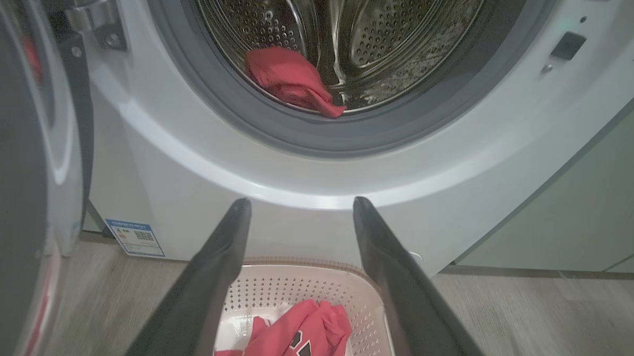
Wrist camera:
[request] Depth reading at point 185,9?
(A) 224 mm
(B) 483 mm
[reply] A
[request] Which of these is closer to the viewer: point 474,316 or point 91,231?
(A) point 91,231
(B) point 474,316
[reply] A
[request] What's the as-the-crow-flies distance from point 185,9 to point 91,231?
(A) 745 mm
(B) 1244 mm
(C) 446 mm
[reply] C
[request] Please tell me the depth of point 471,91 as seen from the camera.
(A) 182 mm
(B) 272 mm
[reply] B
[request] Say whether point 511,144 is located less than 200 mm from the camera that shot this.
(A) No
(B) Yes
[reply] A
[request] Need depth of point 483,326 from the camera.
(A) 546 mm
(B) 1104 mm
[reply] A
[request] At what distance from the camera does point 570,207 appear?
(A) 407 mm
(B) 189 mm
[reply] A
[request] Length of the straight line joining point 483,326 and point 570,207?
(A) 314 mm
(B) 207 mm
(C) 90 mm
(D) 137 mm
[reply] A
